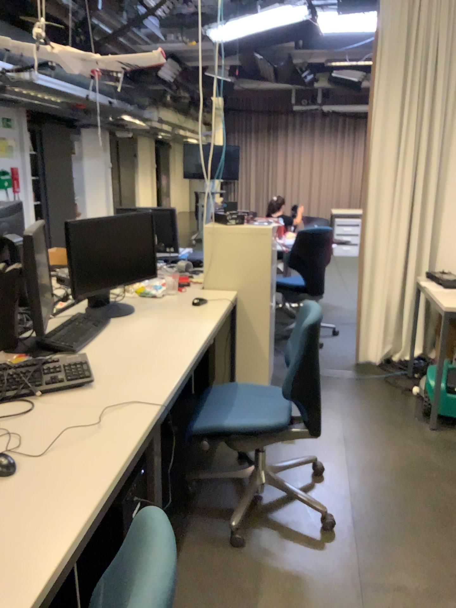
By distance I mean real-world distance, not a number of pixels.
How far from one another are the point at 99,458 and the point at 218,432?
0.84 metres

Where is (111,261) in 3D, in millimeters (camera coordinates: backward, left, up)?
(-2518, 579, 202)

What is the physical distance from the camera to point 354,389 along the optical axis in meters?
3.49

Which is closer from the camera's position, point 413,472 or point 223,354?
point 413,472

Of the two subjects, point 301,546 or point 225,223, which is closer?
point 301,546

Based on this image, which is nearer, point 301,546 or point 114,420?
point 114,420

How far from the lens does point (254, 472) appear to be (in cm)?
227

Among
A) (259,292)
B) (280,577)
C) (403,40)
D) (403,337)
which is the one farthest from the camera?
(403,337)

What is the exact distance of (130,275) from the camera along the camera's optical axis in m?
2.64

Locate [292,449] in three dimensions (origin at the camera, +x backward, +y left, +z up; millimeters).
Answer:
(-2633, -326, -757)

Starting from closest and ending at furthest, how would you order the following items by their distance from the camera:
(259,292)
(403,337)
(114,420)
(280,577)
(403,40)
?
1. (114,420)
2. (280,577)
3. (259,292)
4. (403,40)
5. (403,337)

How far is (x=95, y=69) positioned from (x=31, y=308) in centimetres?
185

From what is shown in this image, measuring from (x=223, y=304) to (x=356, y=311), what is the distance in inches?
61.5

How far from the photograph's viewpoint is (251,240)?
300 centimetres

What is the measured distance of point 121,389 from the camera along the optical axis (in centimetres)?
170

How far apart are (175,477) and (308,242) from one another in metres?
2.43

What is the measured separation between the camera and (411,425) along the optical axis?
2.97m

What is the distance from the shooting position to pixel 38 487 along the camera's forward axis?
1.17 meters

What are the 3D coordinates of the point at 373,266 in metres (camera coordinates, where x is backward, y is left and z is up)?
(-3.74, -1.06, 0.27)

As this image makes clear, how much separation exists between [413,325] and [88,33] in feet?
9.85

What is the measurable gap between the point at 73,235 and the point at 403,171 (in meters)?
2.37

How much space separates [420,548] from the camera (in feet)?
6.61

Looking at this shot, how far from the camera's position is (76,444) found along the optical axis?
1357 mm
